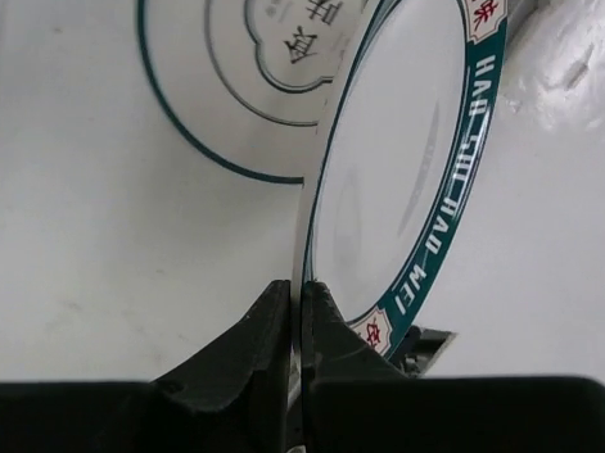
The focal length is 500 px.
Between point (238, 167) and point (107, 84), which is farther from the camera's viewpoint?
point (238, 167)

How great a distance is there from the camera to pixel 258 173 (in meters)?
0.328

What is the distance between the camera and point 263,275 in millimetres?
376

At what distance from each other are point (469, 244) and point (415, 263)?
195 mm

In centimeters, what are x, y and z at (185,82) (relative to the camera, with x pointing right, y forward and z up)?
(-6.6, 28.5, 8.1)

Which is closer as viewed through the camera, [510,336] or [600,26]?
[600,26]

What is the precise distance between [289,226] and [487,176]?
15.3 cm

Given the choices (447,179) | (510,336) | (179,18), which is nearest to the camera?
(447,179)

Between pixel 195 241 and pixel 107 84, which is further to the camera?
pixel 195 241

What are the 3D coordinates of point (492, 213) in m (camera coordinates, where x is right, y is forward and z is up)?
(0.151, 0.396, 0.010)

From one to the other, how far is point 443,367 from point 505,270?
12.3 cm

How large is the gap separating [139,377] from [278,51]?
0.898ft

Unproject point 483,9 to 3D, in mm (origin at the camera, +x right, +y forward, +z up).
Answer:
(72, 197, 86)

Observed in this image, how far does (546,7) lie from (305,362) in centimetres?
31.5

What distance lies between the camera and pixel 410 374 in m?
0.483

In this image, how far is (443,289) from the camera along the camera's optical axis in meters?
0.431

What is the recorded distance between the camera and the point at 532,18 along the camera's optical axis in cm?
31.3

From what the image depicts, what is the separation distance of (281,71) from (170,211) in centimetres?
11.4

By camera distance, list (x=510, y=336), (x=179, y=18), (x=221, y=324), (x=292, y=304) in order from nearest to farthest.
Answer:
(x=292, y=304), (x=179, y=18), (x=221, y=324), (x=510, y=336)

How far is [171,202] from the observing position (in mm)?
324

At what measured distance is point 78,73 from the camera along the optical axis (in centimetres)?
26.9

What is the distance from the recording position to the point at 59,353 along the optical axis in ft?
1.206

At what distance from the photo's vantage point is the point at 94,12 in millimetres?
256
